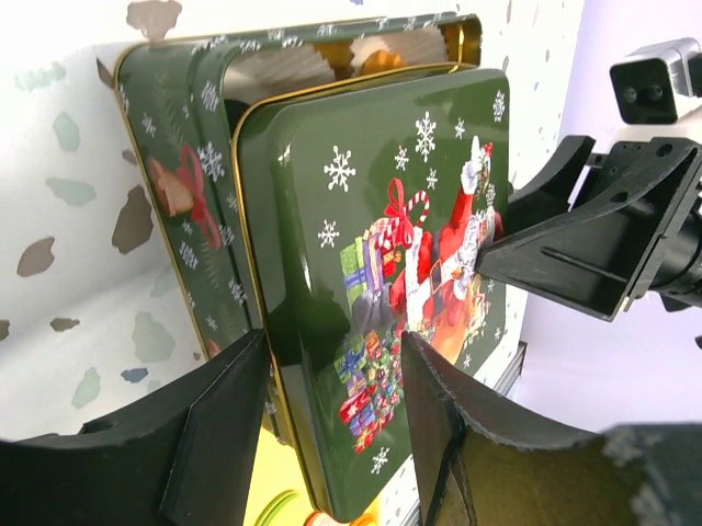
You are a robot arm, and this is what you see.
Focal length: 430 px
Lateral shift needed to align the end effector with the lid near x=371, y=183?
right: 0.013 meters

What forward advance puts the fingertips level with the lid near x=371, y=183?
0.038 meters

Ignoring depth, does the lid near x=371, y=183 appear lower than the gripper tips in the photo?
no

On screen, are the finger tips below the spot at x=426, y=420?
no

